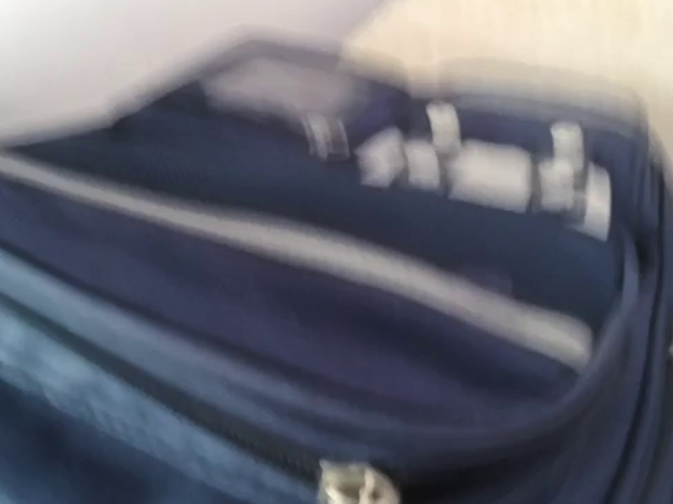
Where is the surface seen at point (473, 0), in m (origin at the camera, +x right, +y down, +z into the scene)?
(0.148, -0.272, 0.727)

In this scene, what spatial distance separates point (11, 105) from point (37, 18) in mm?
104

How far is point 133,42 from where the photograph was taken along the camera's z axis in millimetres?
781

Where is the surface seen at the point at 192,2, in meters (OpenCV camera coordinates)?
(-0.169, -0.291, 0.787)

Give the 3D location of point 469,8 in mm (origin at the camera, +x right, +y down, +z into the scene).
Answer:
(142, -261, 723)

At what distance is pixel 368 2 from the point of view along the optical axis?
0.878m

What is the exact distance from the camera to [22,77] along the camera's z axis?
0.746 meters

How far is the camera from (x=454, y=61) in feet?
2.239

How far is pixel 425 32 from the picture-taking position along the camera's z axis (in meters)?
0.747

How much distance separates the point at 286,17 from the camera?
843 millimetres

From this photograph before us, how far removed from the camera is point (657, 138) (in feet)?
1.566

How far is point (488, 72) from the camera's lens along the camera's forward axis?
0.639 meters

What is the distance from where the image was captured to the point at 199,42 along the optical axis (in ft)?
2.667
